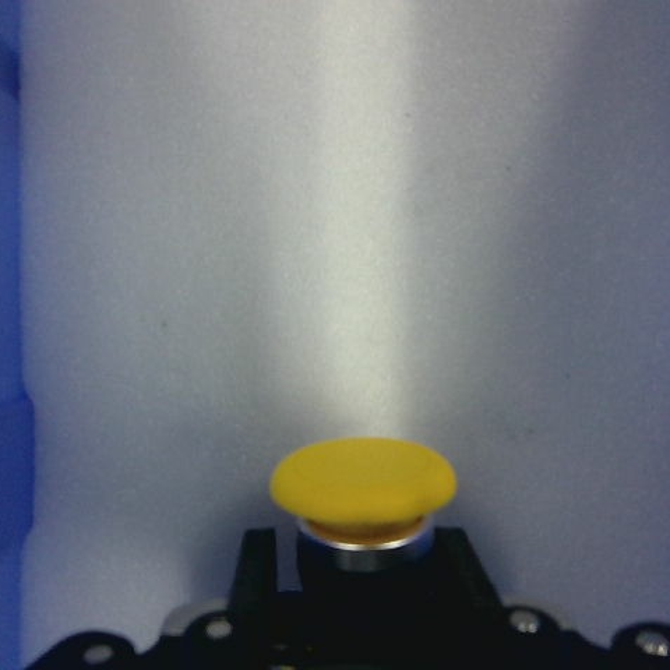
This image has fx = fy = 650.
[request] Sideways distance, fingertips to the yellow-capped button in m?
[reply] 0.001 metres right
